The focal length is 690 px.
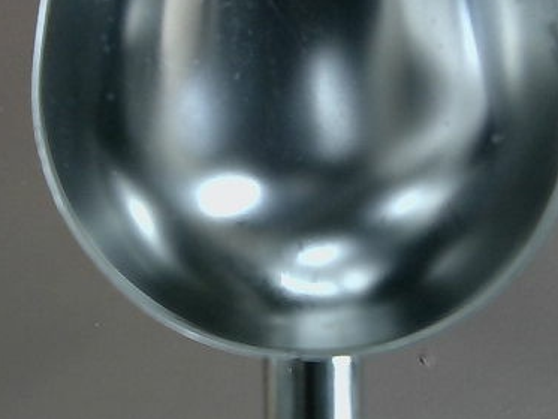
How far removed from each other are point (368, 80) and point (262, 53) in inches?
0.82

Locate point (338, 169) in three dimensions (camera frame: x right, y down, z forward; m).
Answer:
(0.011, -0.007, 0.129)

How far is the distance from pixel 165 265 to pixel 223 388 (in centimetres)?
21.8

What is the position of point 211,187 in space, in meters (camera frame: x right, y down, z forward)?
(-0.012, -0.004, 0.126)

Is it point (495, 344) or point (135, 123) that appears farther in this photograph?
point (495, 344)

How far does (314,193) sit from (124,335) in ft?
0.730

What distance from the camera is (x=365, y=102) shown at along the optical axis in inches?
5.15

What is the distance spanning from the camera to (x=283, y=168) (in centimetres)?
12.8

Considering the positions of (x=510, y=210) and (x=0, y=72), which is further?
(x=0, y=72)

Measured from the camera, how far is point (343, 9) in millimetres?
132

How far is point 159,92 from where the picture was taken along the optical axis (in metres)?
0.127

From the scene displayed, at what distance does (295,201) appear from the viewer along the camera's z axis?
0.127m

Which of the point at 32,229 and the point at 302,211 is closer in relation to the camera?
the point at 302,211

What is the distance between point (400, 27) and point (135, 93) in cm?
5.1

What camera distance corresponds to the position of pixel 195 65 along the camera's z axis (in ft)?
0.420

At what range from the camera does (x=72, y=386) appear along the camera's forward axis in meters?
0.320

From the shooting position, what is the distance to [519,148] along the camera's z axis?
131 mm

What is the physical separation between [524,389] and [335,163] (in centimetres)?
25.2

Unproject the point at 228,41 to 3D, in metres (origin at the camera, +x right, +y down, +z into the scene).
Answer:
(-0.010, -0.032, 0.130)

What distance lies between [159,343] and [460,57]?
0.768 feet

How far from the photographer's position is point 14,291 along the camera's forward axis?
1.066ft
